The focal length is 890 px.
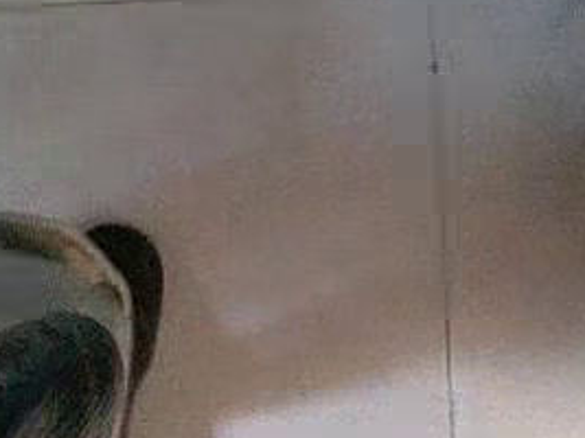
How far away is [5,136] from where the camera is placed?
0.61 m

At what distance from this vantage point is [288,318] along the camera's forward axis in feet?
2.05

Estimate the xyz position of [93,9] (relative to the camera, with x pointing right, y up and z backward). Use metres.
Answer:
(-0.133, 0.140, -0.612)

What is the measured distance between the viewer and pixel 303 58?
24.29 inches

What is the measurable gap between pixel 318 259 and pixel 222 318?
8.0 cm

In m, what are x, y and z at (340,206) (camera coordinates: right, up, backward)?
(0.034, 0.008, -0.623)

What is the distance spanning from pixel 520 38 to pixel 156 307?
312 mm

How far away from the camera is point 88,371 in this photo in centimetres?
9.3

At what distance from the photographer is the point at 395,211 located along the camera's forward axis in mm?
623

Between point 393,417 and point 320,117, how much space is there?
8.63 inches

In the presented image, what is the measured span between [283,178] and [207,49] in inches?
4.01

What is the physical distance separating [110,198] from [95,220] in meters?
0.02

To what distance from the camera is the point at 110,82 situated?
0.61 meters

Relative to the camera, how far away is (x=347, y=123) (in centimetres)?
62.0

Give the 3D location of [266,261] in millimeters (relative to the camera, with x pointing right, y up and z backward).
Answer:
(-18, -31, -624)

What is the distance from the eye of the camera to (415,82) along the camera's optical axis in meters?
0.62

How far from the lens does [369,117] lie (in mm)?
619
